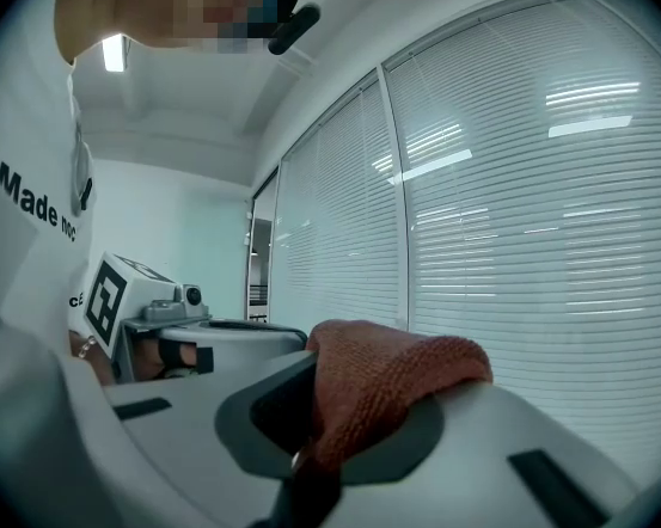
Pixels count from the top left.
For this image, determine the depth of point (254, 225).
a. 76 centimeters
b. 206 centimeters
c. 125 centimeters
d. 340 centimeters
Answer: b. 206 centimeters
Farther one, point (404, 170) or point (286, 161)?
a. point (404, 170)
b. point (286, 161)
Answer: b. point (286, 161)
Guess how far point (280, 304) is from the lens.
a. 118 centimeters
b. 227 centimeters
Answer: a. 118 centimeters
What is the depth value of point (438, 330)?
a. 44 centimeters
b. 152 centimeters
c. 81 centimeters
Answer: a. 44 centimeters
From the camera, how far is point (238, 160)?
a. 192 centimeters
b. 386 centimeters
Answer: a. 192 centimeters
